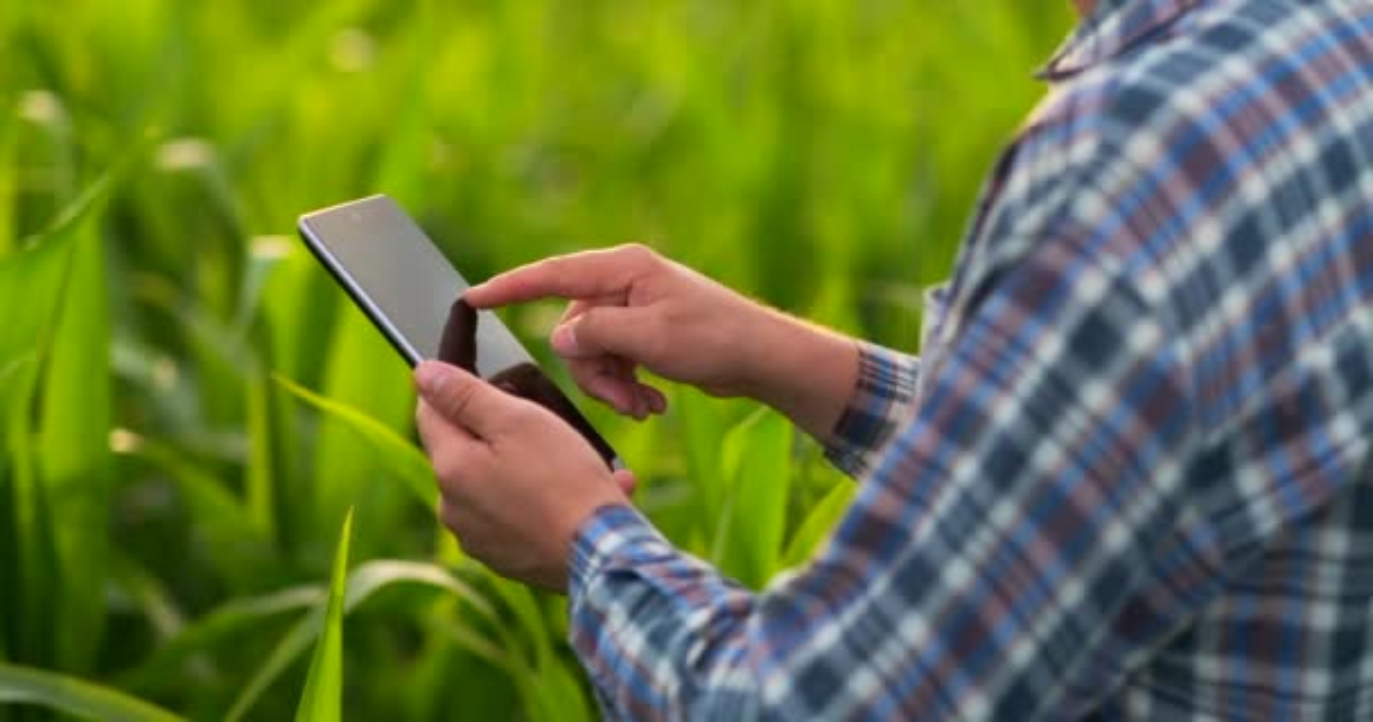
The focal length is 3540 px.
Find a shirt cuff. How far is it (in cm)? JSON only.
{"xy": [872, 409], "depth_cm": 166.8}
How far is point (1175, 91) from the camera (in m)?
1.355
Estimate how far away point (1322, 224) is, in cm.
137.8
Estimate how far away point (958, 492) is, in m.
1.338
